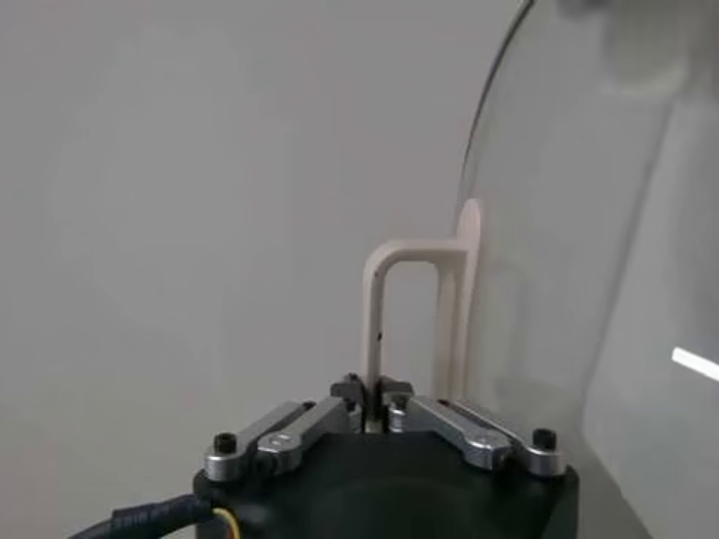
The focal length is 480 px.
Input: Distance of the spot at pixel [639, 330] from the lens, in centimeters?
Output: I'd say 51.4 cm.
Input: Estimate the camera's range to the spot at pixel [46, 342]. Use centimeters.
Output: The camera is 59.8 cm from the spot at pixel [46, 342].
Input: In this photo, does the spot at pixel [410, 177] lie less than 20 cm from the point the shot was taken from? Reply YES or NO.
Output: NO
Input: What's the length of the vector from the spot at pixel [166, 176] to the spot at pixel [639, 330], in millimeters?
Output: Estimated: 545 mm.
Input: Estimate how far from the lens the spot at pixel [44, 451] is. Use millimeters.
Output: Its depth is about 636 mm.
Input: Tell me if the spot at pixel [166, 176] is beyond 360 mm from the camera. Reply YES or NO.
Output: YES
